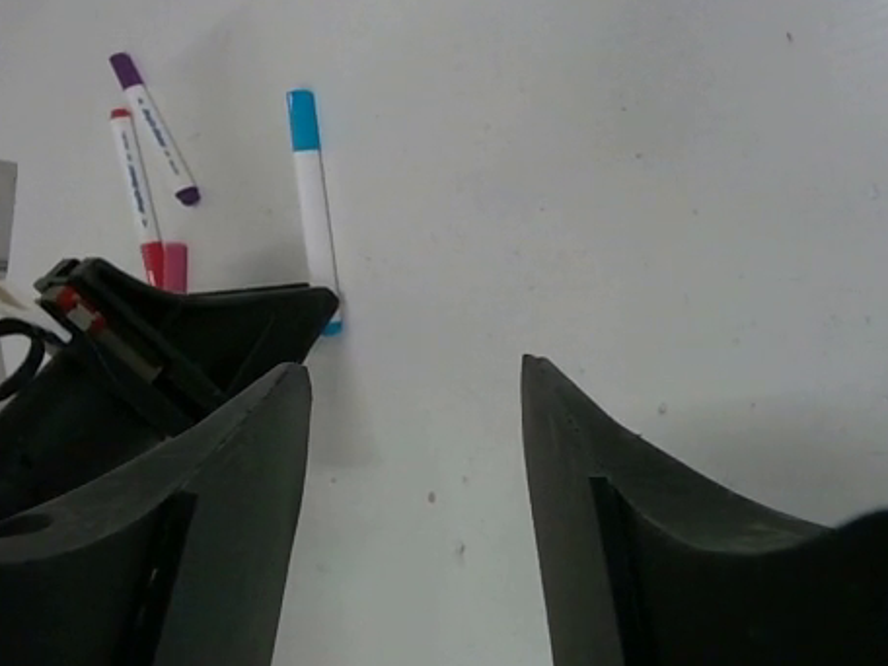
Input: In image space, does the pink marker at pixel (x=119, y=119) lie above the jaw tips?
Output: Yes.
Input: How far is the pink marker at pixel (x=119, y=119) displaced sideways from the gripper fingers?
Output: 20.3 cm to the left.
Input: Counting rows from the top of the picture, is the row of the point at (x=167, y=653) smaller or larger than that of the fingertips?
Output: Larger.
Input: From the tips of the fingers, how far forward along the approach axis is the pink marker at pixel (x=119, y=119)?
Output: 31.9 cm.
